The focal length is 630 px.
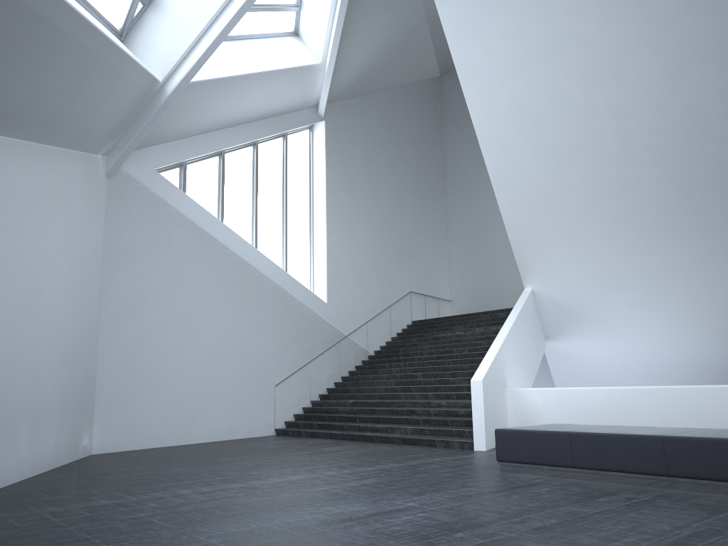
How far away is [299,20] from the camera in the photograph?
16359 millimetres

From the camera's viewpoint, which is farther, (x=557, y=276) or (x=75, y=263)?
(x=557, y=276)

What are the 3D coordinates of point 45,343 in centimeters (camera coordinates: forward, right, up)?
(956, -483, -106)

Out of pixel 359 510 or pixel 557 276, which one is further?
pixel 557 276

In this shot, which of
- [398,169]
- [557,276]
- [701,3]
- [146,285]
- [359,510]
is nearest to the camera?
[359,510]

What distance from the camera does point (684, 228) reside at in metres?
12.3

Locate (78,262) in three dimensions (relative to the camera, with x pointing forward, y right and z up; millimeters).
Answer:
(11201, -5071, 183)

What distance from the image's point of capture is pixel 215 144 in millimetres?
15890

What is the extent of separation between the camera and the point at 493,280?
24643 mm

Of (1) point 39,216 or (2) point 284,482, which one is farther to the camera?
(1) point 39,216

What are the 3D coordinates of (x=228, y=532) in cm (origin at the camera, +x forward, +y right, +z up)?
(522, -112, -215)

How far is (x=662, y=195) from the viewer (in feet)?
39.4

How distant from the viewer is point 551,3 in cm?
1047

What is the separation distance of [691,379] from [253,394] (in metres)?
11.0

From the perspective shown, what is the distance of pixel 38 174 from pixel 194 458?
17.5 ft

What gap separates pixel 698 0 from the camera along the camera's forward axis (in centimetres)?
903

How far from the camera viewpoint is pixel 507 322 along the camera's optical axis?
48.0ft

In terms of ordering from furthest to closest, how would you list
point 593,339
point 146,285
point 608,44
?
1. point 593,339
2. point 146,285
3. point 608,44

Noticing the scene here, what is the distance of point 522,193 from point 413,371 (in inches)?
233

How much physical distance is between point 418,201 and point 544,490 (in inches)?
734

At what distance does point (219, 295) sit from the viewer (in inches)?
606

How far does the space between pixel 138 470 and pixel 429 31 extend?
17.2m

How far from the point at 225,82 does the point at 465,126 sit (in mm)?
14687
